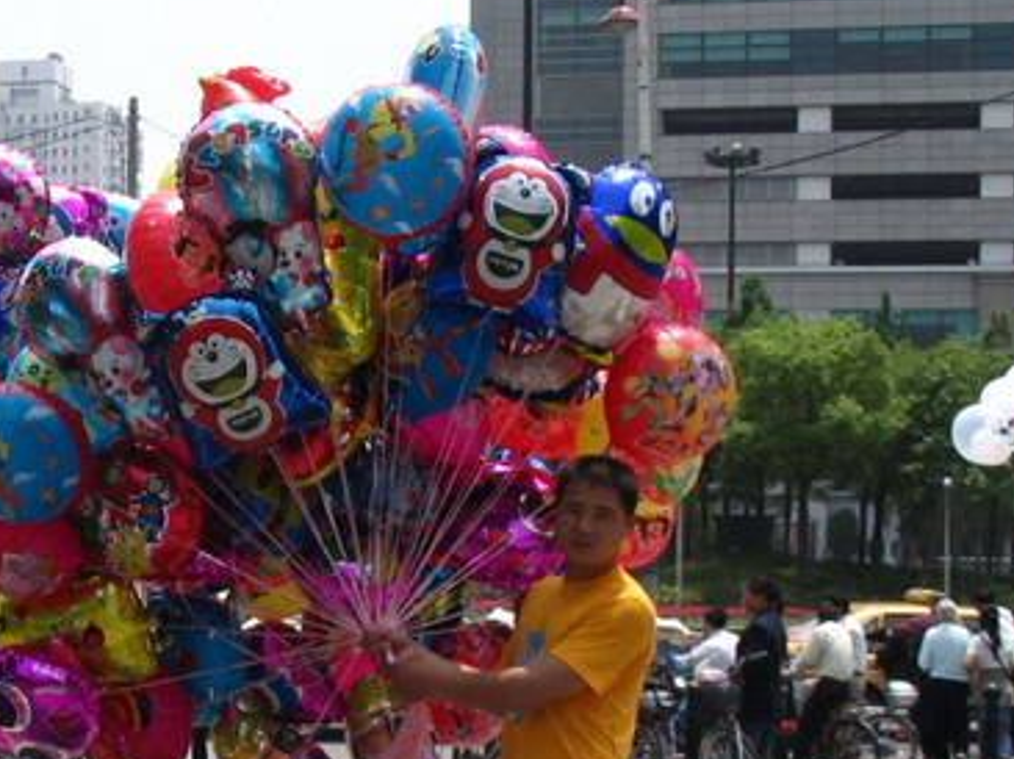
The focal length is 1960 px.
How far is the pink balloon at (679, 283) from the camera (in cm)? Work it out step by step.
Edge pixels: (681, 250), (681, 324)
Real size ≈ 22.4 cm
Size in pixels = 324 - 250 = 74 px
Distance from the camera = focal length × real size / size in pixels = 1960 × 22.4 / 74 = 593.3 cm
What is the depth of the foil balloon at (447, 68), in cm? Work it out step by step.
Edge pixels: (413, 48), (482, 98)
Real size ≈ 23.8 cm
Size in pixels = √((482 - 413)² + (98 - 48)²) = 85 px
Distance from the camera = focal length × real size / size in pixels = 1960 × 23.8 / 85 = 548.8 cm
